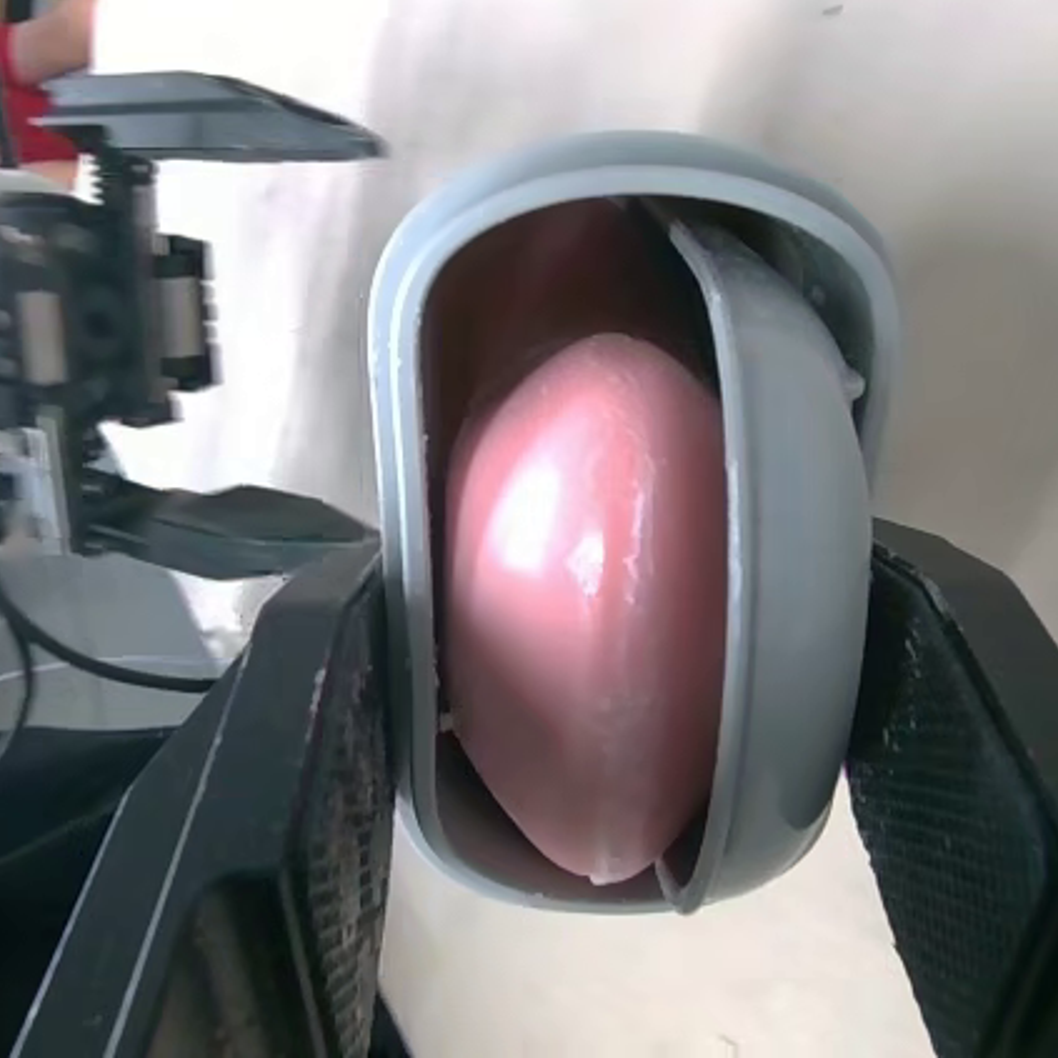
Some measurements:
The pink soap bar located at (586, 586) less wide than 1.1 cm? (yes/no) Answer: no
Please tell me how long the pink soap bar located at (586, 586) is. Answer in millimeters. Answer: approx. 41 mm
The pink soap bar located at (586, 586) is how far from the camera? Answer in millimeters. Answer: approx. 66 mm
